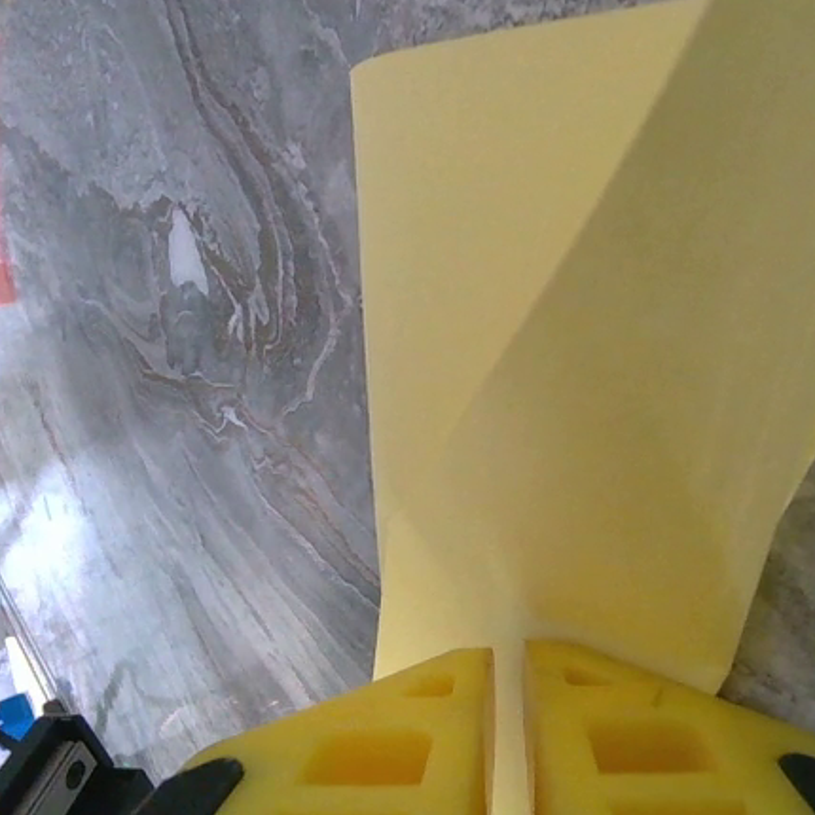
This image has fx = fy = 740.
planar TCP move to the yellow paper sheet at pixel (x=651, y=226) (centimeters)	right: 1.3 and up: 5.7
viewer distance to the yellow paper sheet at pixel (x=651, y=226) (centimeters)	6.9
